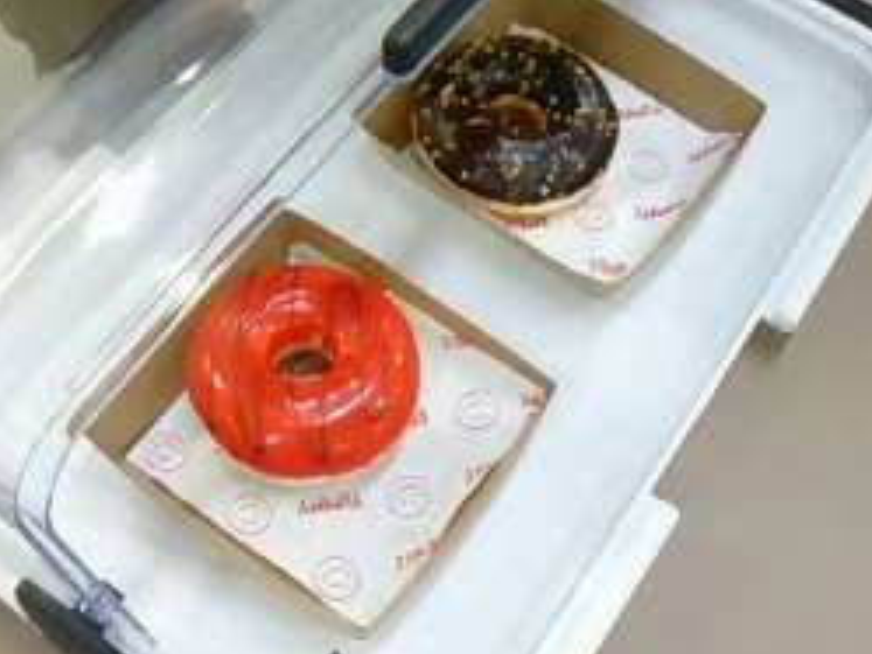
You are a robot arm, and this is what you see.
Prompt: If this photo were rotated 90 degrees counterclockwise, would the red donut seen at (302, 354) end up nearer the bottom or top? Format: JSON
Response: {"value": "bottom"}

Prompt: If x runs from the photo's left edge rightward, is the chocolate donut seen at (513, 110)'s x minus the white paper liner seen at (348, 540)'s x negative? Format: JSON
Response: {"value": "no"}

Prompt: Tapping the chocolate donut seen at (513, 110) on its right side as the camera sees it: will that move the chocolate donut seen at (513, 110) away from the white paper liner? Format: JSON
Response: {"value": "no"}

